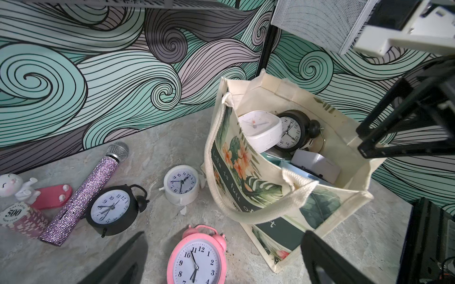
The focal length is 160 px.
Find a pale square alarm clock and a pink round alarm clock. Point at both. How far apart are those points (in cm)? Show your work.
Pale square alarm clock: pixel (259, 124), depth: about 32.6 cm
Pink round alarm clock: pixel (196, 264), depth: about 29.8 cm
Gap in the image plane: about 27.7 cm
Depth gap = 32.6 - 29.8 = 2.8 cm
Distance = sqrt(gap in the image plane^2 + depth gap^2) = sqrt(27.7^2 + 2.8^2) = 27.8 cm
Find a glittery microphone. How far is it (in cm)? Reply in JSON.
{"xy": [59, 229], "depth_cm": 30.2}
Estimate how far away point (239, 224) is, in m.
0.376
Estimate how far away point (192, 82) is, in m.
0.598
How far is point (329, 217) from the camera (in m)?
0.198
